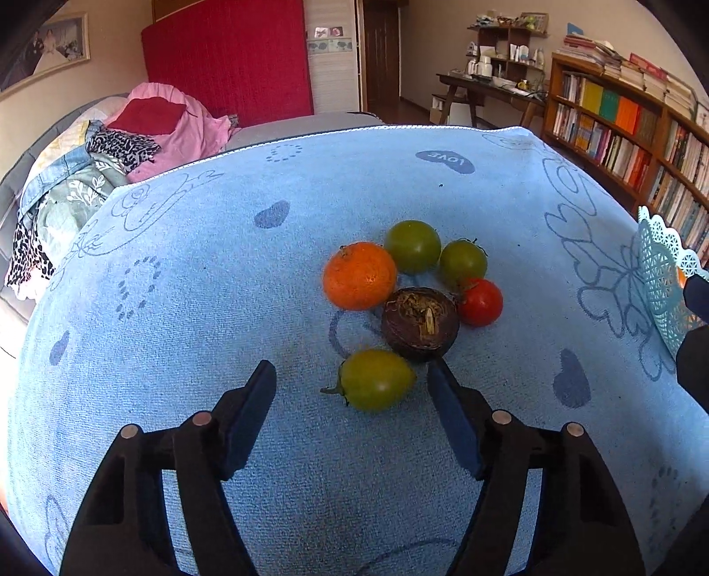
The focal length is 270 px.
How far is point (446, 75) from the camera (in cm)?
174.1
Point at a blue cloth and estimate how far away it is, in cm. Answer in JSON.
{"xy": [190, 278], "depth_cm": 17.3}
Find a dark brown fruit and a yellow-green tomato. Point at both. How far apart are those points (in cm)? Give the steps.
Dark brown fruit: at (419, 321), depth ≈ 12.3 cm
Yellow-green tomato: at (375, 379), depth ≈ 10.6 cm
Gap in the image plane ≈ 3.1 cm
Depth gap = 12.3 − 10.6 = 1.7 cm
Total distance = √(gap in the image plane² + depth gap²) = √(3.1² + 1.7²) = 3.5 cm
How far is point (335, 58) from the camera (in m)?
2.227
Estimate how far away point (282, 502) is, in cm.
8.9
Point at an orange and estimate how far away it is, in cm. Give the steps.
Location: (360, 274)
Edge pixels: (322, 276), (396, 276)
Size in pixels = 396 − 322 = 74 px
Real size ≈ 3.9 cm
Depth = focal length × real size ÷ size in pixels = 270 × 3.9 ÷ 74 = 14.2 cm
